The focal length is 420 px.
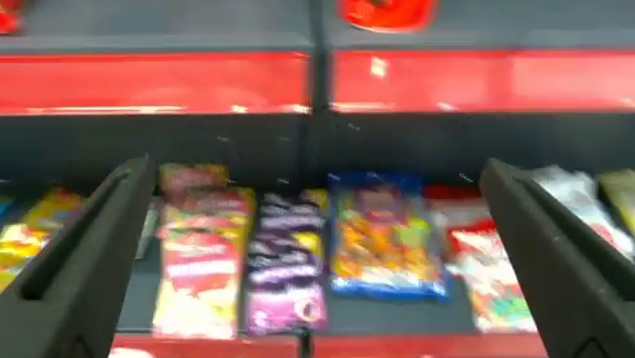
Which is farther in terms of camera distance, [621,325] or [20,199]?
[20,199]

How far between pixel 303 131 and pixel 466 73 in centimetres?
41.5

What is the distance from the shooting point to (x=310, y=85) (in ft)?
0.938

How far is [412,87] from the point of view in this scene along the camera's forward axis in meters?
0.287

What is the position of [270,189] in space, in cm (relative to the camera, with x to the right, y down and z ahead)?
(-8.5, 2.0, 75.0)

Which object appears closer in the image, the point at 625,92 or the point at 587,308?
the point at 587,308

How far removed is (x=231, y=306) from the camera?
56.6cm

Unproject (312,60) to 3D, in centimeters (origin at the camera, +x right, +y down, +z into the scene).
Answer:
(-0.3, -7.9, 28.3)

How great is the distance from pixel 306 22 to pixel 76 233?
259 millimetres

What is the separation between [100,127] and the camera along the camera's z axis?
25.52 inches

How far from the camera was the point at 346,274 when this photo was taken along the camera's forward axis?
0.591m

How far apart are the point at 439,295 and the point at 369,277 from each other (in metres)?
0.099

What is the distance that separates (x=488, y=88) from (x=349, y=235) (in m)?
0.383

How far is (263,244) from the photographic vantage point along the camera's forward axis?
64.6 centimetres

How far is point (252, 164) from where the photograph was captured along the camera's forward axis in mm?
725

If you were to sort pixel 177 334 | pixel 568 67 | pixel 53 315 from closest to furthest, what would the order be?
pixel 53 315, pixel 568 67, pixel 177 334

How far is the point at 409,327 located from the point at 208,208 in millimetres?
359

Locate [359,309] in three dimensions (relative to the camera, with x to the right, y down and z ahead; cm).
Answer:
(5.8, 18.3, 58.5)

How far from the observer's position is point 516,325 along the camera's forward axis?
1.895ft

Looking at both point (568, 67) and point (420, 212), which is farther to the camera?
point (420, 212)

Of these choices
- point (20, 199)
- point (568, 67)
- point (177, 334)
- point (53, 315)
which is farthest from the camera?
point (20, 199)

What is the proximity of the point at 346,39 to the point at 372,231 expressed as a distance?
40.5cm

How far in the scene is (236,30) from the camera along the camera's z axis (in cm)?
29.2
